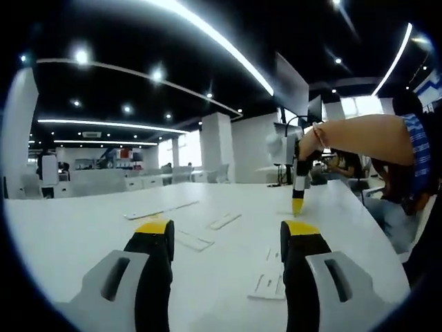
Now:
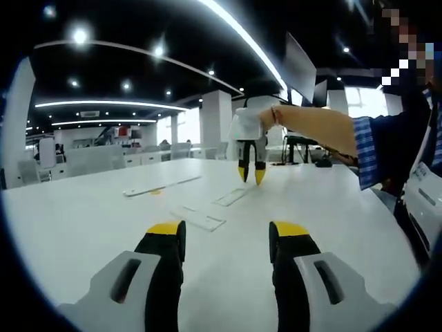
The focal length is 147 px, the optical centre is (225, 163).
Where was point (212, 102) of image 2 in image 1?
[211, 124]
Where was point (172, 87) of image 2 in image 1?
[172, 110]
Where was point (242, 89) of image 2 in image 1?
[240, 110]
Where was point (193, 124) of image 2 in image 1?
[193, 147]
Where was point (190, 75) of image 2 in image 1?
[189, 98]
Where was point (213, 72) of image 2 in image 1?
[211, 95]
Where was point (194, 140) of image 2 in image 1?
[195, 163]
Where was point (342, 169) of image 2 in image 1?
[337, 184]
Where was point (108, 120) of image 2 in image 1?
[110, 142]
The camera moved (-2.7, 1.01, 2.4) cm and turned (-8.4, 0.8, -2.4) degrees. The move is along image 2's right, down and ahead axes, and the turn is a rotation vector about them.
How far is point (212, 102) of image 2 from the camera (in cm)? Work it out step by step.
In image 1: (211, 124)
Lens distortion: too large to triangulate
Estimated depth ≈ 430.0 cm
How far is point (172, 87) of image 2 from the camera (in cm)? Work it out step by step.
In image 1: (172, 110)
Lens distortion: too large to triangulate
Estimated depth ≈ 385.5 cm
